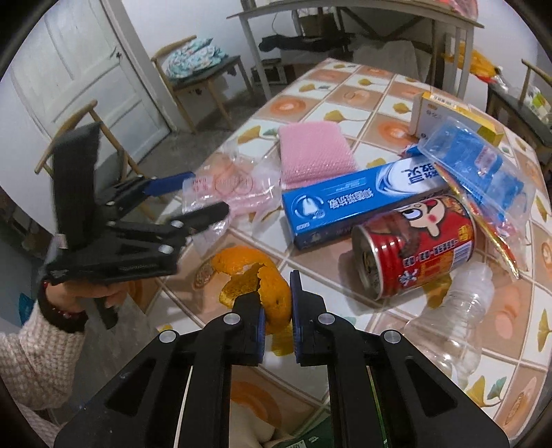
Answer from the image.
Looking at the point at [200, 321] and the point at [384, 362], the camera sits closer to the point at [384, 362].
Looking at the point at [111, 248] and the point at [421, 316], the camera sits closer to the point at [111, 248].
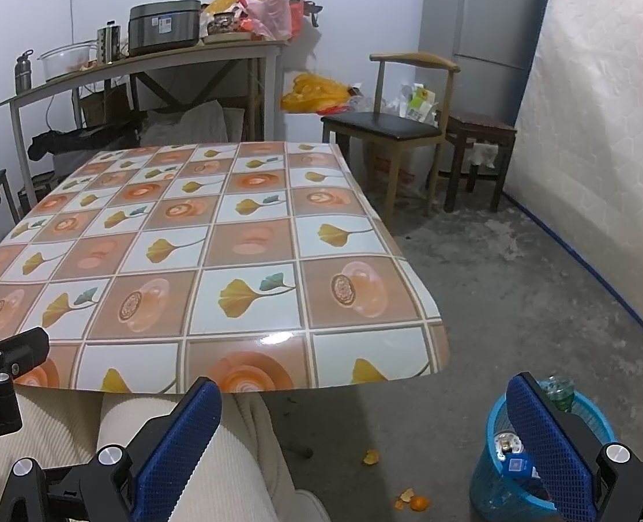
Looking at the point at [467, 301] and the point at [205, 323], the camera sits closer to the point at [205, 323].
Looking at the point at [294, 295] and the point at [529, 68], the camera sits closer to the point at [294, 295].
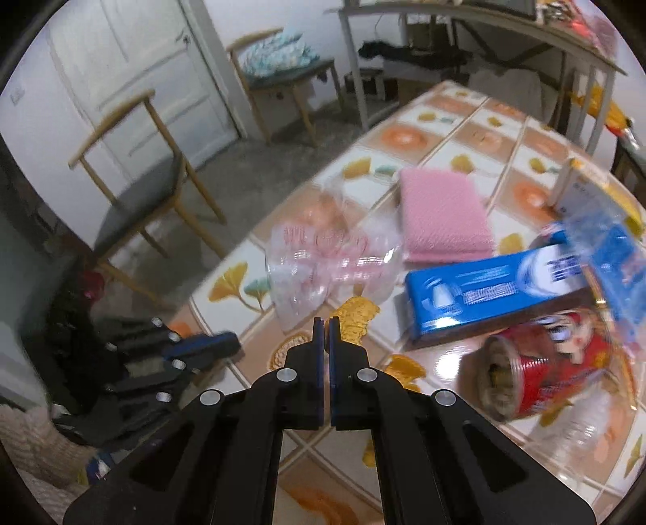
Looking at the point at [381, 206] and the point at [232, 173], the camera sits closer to the point at [381, 206].
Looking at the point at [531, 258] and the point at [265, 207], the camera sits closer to the point at [531, 258].
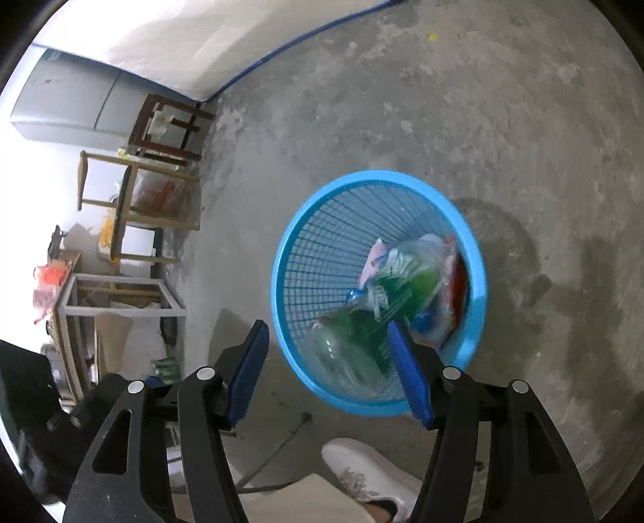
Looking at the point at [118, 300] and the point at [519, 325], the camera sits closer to the point at [519, 325].
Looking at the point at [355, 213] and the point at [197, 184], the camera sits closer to the point at [355, 213].
